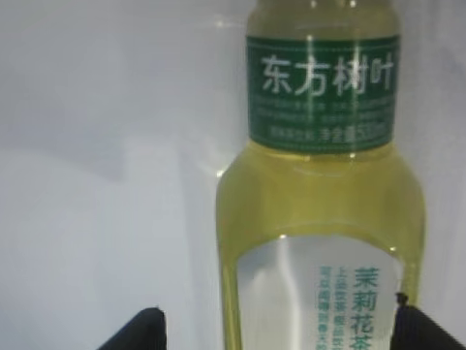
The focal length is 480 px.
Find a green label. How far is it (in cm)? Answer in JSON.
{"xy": [322, 96], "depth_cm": 11.4}
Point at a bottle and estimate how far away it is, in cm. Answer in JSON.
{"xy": [320, 206], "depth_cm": 12.0}
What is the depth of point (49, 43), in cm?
16.1
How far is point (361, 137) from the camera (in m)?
0.120
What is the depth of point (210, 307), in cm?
20.7
